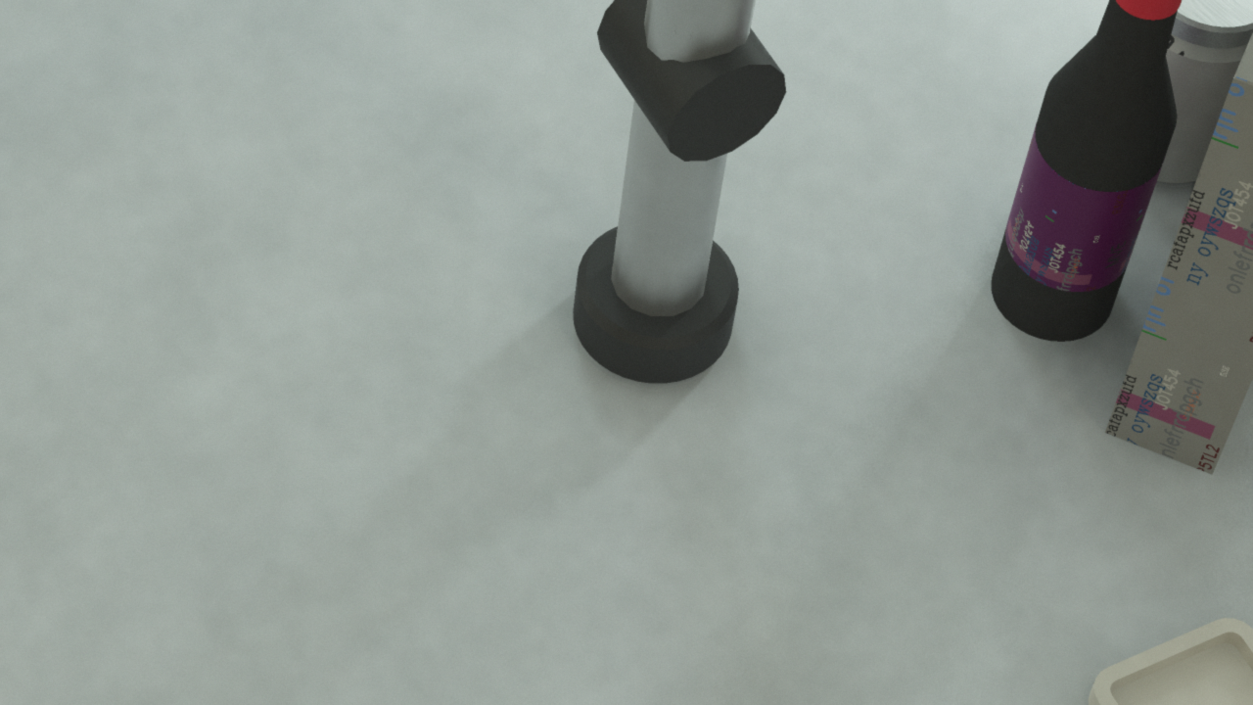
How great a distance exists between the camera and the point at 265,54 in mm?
1584

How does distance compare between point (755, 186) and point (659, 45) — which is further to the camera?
point (755, 186)

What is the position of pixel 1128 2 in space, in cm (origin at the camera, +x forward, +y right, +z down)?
(135.3, 21.3, -14.9)

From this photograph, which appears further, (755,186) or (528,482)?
(755,186)

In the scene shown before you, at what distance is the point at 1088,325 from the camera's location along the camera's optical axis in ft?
4.969

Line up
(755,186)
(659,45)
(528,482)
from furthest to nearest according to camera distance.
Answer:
(755,186)
(528,482)
(659,45)

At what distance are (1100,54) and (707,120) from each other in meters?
0.183

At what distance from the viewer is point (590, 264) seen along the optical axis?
1.480 metres

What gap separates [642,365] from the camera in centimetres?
147.1

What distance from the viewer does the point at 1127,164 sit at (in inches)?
55.60

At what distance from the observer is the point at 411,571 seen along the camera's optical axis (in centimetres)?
141.6

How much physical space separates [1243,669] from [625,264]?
0.332 meters

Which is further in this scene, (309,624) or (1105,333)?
(1105,333)

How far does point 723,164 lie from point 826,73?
0.228 metres

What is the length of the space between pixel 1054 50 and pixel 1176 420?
252 millimetres

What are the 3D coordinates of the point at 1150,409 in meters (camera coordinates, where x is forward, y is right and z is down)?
(1.464, 0.241, 0.026)

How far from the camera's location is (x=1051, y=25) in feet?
5.375

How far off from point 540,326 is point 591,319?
4.1 centimetres

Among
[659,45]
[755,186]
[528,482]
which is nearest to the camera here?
[659,45]

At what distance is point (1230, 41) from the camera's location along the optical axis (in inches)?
58.85

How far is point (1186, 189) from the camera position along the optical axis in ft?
5.190

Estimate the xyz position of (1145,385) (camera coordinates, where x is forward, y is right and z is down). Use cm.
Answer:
(145.2, 23.7, 1.5)

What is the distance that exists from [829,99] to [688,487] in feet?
0.813
